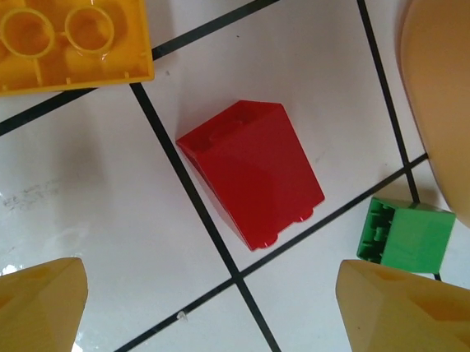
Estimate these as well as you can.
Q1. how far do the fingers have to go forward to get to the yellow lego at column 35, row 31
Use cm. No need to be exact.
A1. 3 cm

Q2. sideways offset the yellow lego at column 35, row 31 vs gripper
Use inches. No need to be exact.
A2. left 2 in

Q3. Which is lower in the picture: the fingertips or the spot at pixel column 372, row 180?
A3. the fingertips

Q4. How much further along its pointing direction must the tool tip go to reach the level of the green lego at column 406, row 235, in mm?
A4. 49 mm

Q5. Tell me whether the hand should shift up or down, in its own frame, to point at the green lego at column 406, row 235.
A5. down

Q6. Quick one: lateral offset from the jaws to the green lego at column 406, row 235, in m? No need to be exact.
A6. right 0.09 m

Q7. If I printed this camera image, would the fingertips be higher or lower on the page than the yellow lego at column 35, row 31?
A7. lower

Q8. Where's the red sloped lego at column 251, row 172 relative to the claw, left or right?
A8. right

